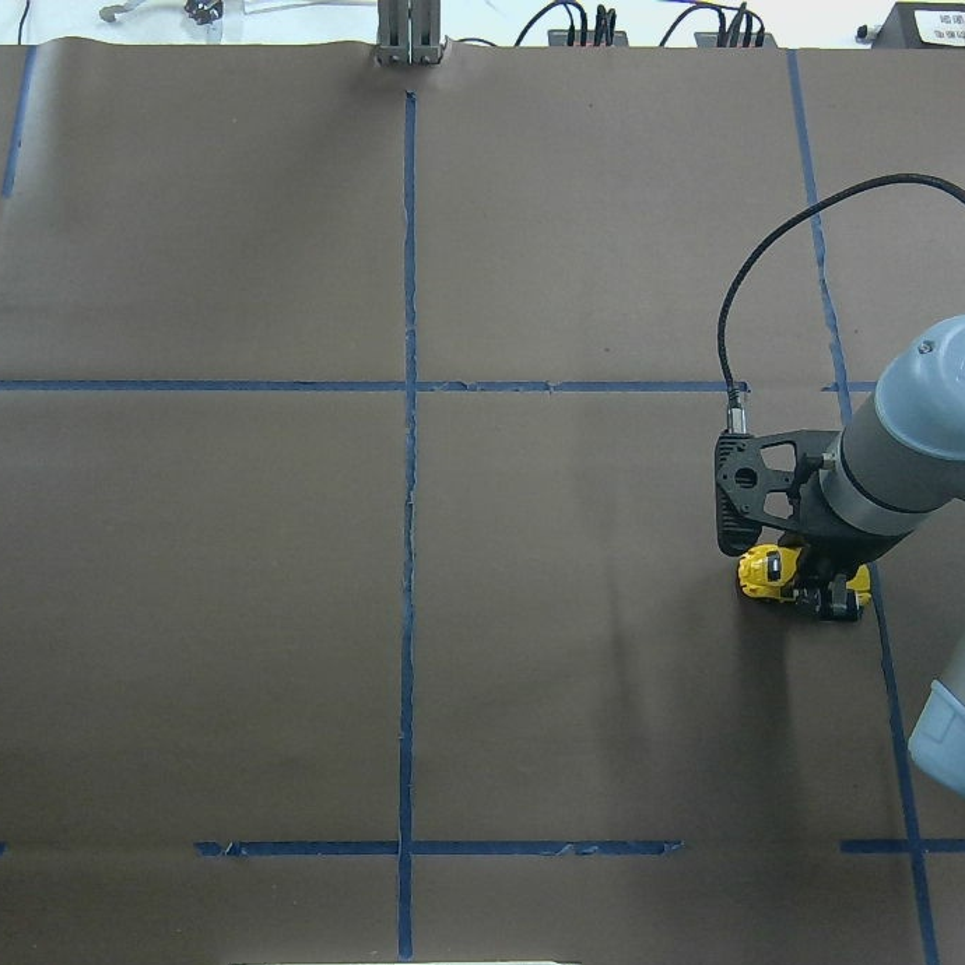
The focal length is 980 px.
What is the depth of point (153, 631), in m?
0.82
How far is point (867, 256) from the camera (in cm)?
94.9
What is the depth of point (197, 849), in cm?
75.7
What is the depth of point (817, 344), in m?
0.92
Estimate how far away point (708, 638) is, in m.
0.82
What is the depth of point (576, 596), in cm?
82.7
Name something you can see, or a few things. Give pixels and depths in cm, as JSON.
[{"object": "grey aluminium frame post", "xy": [409, 32], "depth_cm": 99.1}]
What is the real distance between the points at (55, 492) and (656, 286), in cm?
58.7
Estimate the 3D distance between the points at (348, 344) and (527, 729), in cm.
38.5
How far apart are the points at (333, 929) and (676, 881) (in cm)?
26.4
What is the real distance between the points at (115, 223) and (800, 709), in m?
0.77
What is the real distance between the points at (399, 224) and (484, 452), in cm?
25.7
